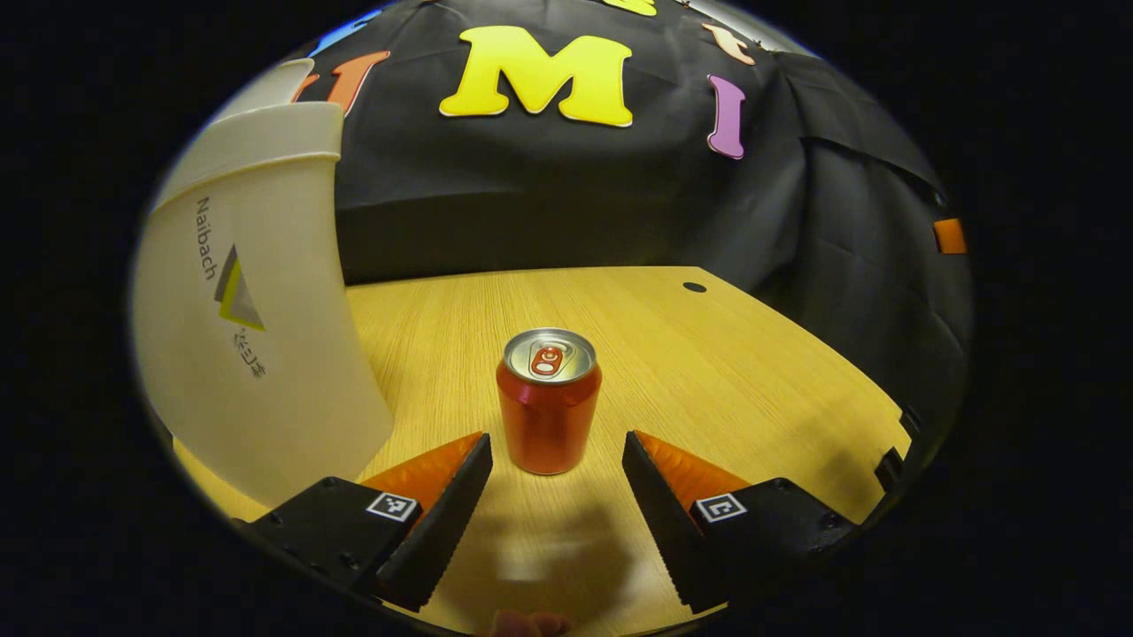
What does the pop can measure across? (in cm)
about 5.4 centimeters
From where the camera stands, is the wooden desktop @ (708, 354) or the pop can closer?
the pop can
